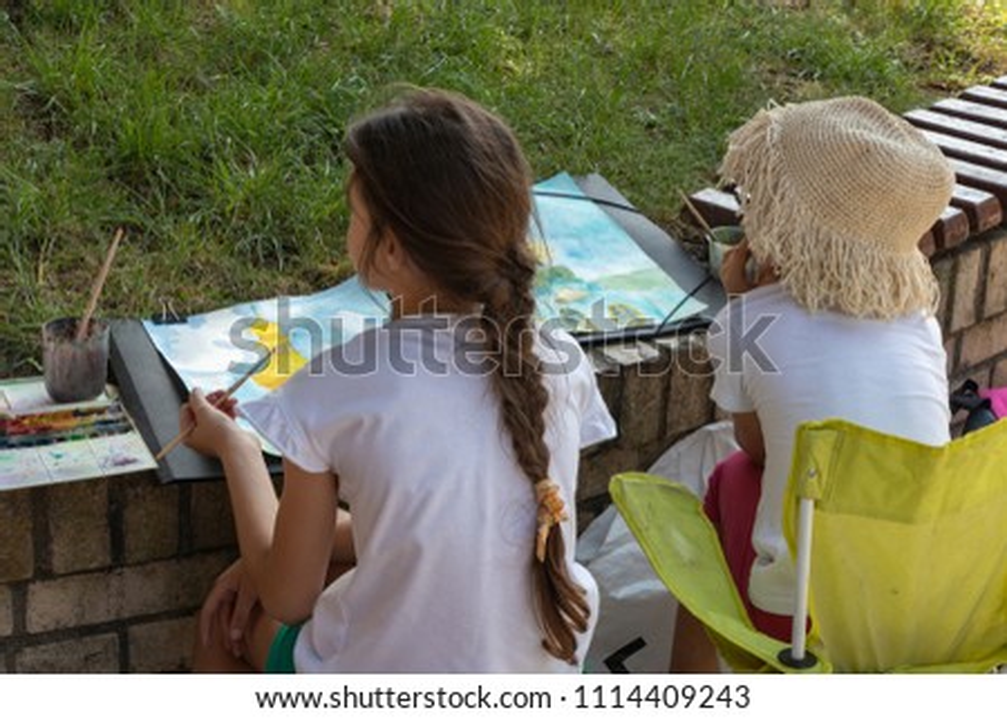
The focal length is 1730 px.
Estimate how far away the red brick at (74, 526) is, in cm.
263.9
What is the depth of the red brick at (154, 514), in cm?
268.6
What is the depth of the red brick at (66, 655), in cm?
273.2
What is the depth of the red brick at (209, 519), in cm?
272.5
